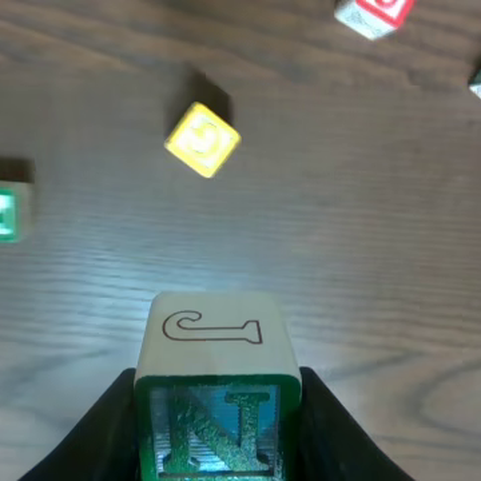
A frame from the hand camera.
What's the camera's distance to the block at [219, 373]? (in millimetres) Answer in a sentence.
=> In camera coordinates, the block at [219, 373] has a depth of 75 mm.
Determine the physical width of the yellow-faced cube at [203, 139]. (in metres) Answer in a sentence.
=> In reality, the yellow-faced cube at [203, 139] is 0.031 m wide.
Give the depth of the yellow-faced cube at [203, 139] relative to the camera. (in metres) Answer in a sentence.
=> Measured from the camera, the yellow-faced cube at [203, 139] is 0.238 m away.
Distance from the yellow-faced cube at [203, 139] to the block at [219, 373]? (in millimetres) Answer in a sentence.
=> The distance separating the block at [219, 373] and the yellow-faced cube at [203, 139] is roughly 181 mm.
